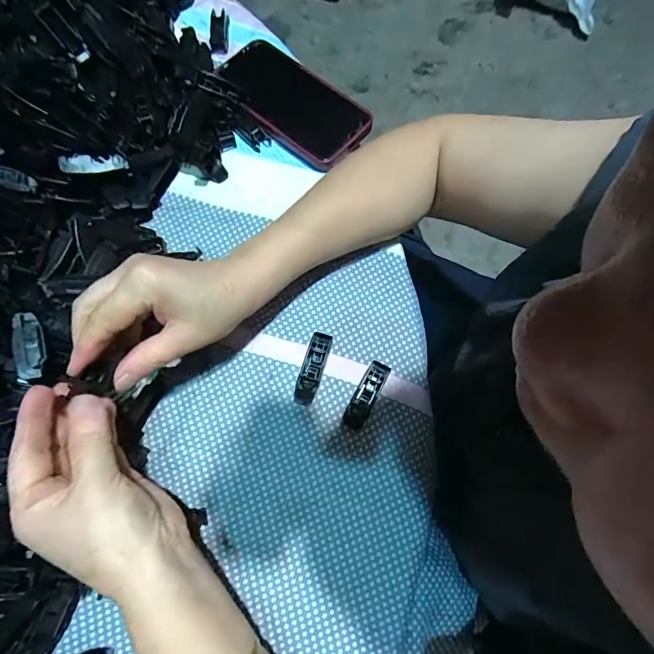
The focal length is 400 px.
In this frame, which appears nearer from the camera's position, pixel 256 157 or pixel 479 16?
pixel 256 157

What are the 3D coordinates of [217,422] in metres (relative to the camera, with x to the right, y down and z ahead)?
(-0.086, 0.077, 0.314)

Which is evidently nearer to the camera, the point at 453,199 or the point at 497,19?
the point at 453,199

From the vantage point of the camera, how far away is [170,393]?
32.1 centimetres

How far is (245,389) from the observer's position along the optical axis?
1.051 feet

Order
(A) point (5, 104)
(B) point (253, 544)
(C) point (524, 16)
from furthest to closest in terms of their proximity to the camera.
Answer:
(C) point (524, 16)
(A) point (5, 104)
(B) point (253, 544)

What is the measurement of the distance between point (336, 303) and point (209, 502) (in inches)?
7.34

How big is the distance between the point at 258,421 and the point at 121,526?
0.12 metres

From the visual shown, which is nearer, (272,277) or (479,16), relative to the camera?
(272,277)

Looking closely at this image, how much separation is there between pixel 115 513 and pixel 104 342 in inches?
3.90

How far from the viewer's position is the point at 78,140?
0.32m

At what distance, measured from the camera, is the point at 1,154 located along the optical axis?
0.32 m

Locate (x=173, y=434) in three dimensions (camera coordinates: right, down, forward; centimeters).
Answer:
(-11.9, 8.5, 31.1)

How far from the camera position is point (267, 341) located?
333 millimetres

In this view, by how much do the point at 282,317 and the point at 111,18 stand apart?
11.10 inches

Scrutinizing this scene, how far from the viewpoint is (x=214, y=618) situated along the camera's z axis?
21.6cm

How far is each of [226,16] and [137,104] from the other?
196 mm

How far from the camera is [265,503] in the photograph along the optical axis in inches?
11.61

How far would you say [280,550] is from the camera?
11.17 inches

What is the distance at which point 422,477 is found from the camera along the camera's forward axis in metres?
0.30

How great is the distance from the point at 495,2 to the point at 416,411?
1.88 m

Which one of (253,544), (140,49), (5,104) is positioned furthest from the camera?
(140,49)

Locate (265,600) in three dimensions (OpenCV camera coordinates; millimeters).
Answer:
(-43, 194, 272)
